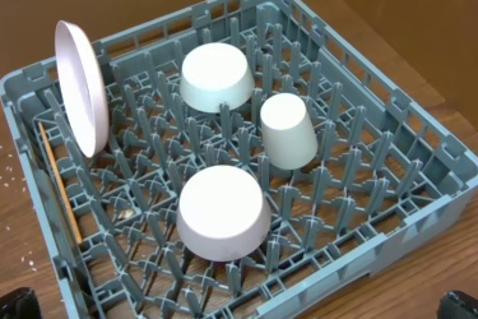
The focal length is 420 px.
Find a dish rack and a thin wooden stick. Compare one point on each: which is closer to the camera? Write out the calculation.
Dish rack: pixel (173, 314), depth ≈ 49.9 cm
Thin wooden stick: pixel (69, 212), depth ≈ 56.1 cm
Compare the depths: 49.9 < 56.1
Answer: dish rack
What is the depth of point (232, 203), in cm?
48.2
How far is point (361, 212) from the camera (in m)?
0.557
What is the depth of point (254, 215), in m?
0.474
